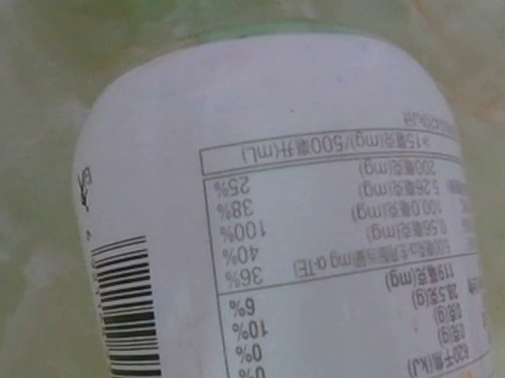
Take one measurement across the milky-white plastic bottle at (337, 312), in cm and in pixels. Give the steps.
Real size ≈ 5.4 cm
Opposite edges: (107, 350), (480, 290)
Size in pixels = sqrt((480 - 107)^2 + (350 - 290)^2) = 378 px
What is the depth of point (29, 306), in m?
0.121
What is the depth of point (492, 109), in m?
0.163
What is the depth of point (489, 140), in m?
0.161
